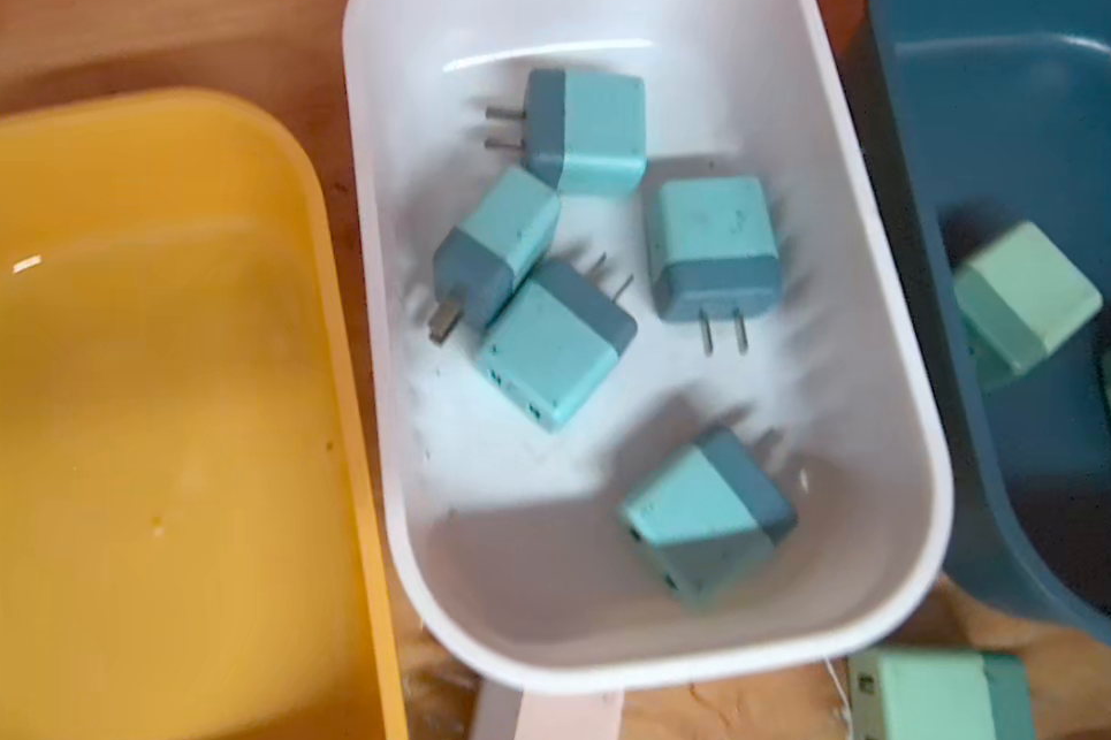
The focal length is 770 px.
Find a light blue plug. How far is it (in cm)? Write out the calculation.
Position in the image: (560, 337)
Endpoints: (509, 397), (599, 290)
Size in pixels = sqrt((599 - 509)^2 + (397 - 290)^2) = 140 px
Real size: about 4.8 cm
Distance from the camera = focal length * real size / size in pixels = 770 * 4.8 / 140 = 26.4 cm
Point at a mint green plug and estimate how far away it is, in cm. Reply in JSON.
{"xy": [1028, 298], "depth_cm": 27.3}
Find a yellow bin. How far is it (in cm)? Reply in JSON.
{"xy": [84, 581], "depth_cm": 27.5}
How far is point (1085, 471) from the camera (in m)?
0.28
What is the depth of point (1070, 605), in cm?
20.9
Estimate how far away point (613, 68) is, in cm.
32.8
